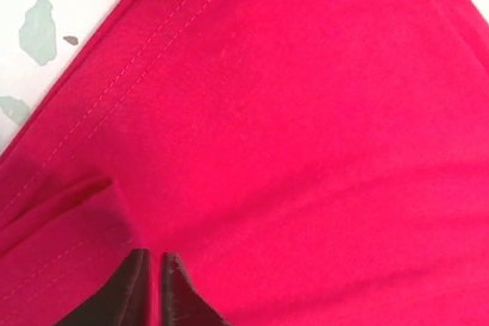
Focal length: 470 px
### Would lining up on the cloth near (311, 124) mean heading right? (Y/N)
Y

### How much more must the gripper move forward for its fingers to be level with the cloth near (311, 124)? Answer in mm. No need to be exact. Just the number.
75

